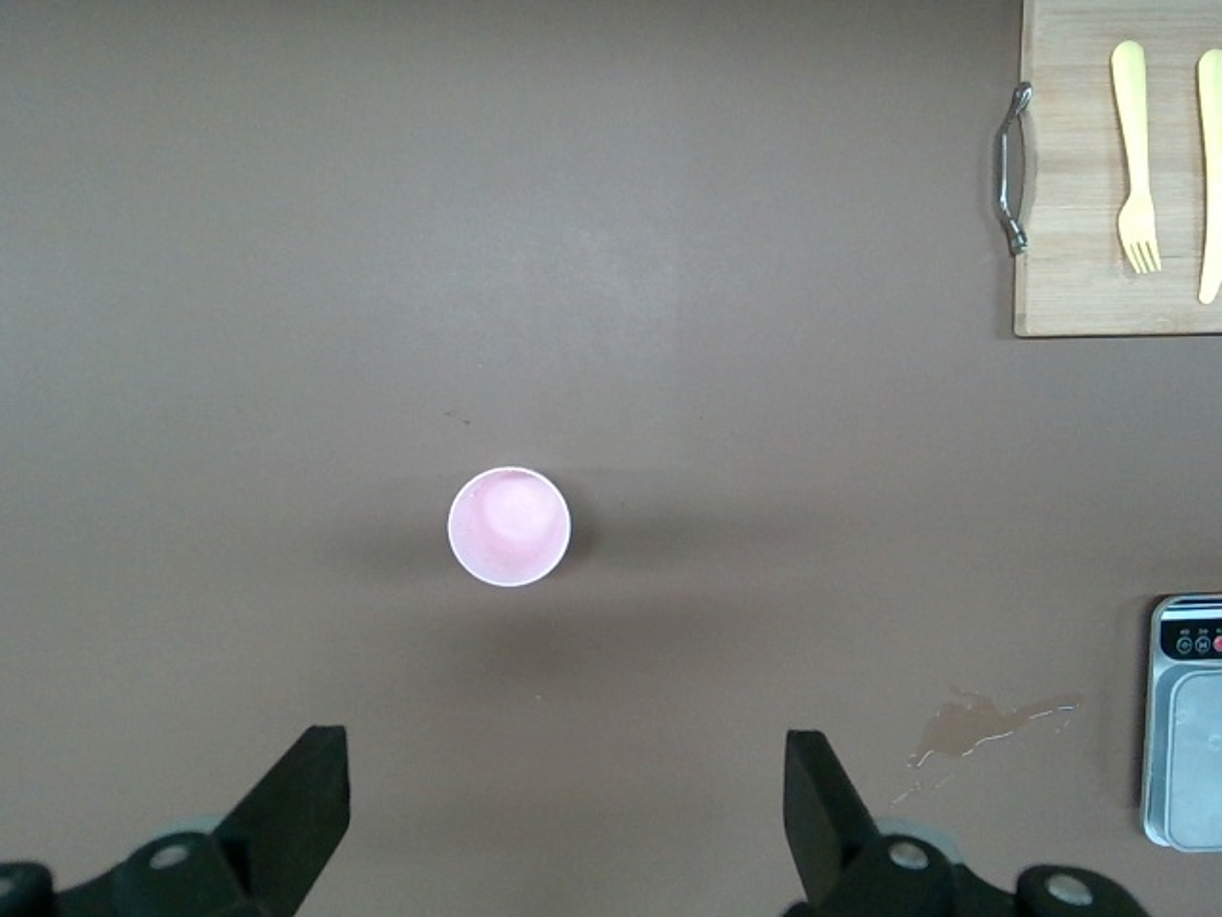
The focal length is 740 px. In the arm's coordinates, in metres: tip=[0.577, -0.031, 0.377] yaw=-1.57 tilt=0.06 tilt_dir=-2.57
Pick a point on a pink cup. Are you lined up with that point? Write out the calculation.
Pink cup: at (510, 524)
Where the gripper would land: (585, 477)
Gap right in the picture: about -0.055 m
Gap up in the picture: about -0.032 m
Picture right, in the arm's axes = (cos(yaw), sin(yaw)) = (cos(-1.57), sin(-1.57)) = (0.001, -1.000)
Picture up, in the arm's axes = (-sin(yaw), cos(yaw)) = (1.000, 0.001)
Move = gap right * picture right + gap up * picture up = -0.055 * (0.001, -1.000) + (-0.032) * (1.000, 0.001) = (-0.032, 0.055) m
Goal = tip + move = (0.577, -0.031) + (-0.032, 0.055) = (0.545, 0.024) m
Distance to move = sqrt((-0.032)^2 + 0.055^2) = 0.064 m
Lined up (within 0.02 m)? 0.064 >= 0.02, so no
